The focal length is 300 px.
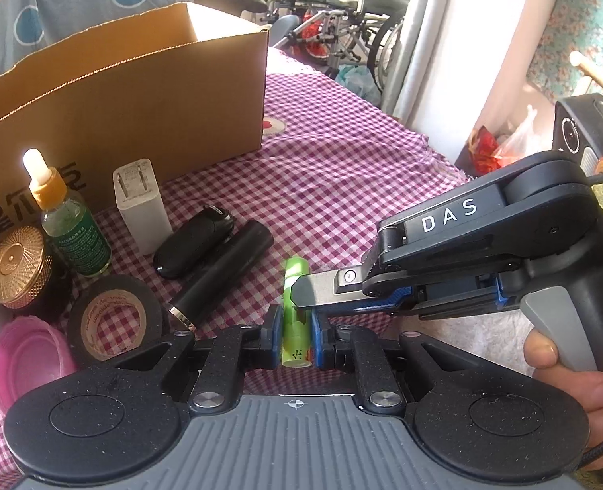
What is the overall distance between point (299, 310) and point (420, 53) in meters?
1.09

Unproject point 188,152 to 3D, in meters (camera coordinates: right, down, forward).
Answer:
(-0.083, -0.067, 0.201)

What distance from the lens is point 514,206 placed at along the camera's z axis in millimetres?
68

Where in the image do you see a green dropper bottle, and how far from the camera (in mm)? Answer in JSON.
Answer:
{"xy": [71, 224], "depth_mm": 126}

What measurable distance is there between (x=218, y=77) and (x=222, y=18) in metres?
0.09

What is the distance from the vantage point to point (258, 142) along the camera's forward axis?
0.23 meters

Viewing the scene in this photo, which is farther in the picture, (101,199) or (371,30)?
(371,30)

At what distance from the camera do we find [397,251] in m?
0.09

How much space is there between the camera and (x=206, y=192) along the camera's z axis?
0.21 metres

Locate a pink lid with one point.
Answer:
[28,359]

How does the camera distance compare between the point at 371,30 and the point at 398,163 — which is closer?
the point at 398,163

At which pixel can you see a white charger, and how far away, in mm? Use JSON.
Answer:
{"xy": [141, 206], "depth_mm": 145}

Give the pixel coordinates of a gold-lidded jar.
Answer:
(16,265)

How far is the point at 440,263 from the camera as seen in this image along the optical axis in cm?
9.4

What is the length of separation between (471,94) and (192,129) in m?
1.00

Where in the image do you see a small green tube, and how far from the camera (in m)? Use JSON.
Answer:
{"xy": [295, 312], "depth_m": 0.139}

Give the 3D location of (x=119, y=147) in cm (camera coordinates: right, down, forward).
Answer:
(-11.8, -6.3, 16.2)

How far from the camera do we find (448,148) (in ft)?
3.26

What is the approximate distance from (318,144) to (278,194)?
0.07 meters

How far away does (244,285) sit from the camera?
172 mm

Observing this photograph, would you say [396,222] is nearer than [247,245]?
Yes

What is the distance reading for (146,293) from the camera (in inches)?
5.78

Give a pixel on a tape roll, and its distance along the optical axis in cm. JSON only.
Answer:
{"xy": [115, 317], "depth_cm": 14.8}
